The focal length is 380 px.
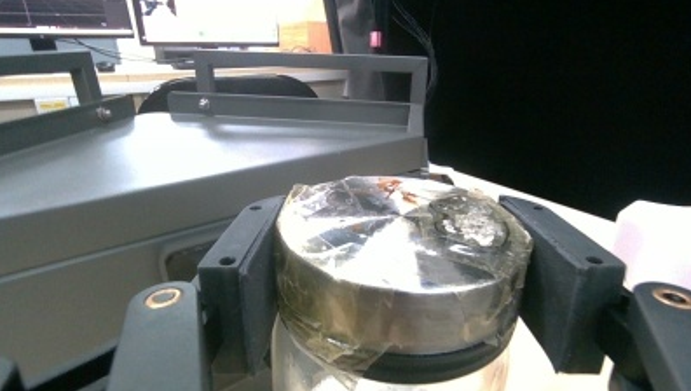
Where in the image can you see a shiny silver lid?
(400, 252)

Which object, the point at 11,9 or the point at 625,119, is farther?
the point at 11,9

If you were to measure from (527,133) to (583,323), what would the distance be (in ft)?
4.76

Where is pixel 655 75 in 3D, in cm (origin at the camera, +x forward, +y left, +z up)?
(100.4, -83.9, 32.4)

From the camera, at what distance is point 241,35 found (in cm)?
177.8

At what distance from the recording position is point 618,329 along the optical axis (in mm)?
66

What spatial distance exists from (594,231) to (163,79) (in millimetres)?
1433

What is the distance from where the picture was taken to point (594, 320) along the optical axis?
0.231ft

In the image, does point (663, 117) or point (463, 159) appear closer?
point (663, 117)

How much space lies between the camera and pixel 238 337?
7.2 centimetres

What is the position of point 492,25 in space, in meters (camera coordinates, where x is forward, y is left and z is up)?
(1.374, -0.538, 0.621)

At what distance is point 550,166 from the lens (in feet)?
4.32

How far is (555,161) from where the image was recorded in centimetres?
129.5

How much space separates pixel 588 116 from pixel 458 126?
20.23 inches

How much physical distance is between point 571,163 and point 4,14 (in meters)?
2.02

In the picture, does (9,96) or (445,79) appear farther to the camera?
(445,79)

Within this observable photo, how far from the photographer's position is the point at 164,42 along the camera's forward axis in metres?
1.62

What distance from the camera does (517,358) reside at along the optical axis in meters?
0.25
